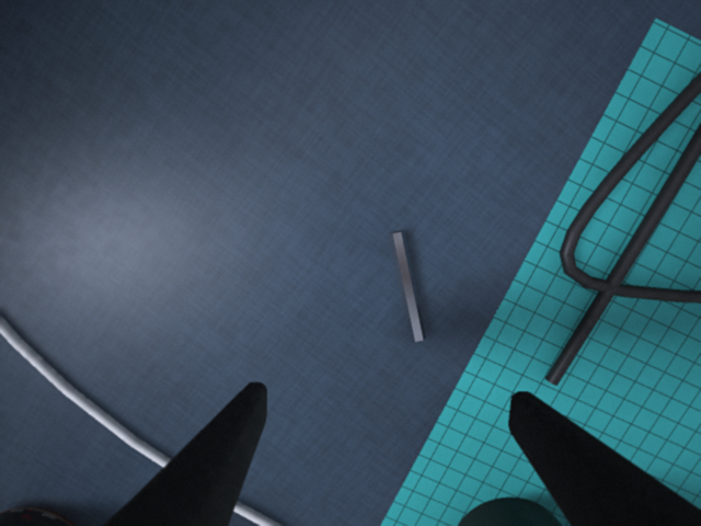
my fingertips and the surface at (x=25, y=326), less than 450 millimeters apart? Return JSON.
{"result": true}
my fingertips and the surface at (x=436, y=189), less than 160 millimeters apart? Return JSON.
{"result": true}
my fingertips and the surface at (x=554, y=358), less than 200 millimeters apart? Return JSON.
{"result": true}
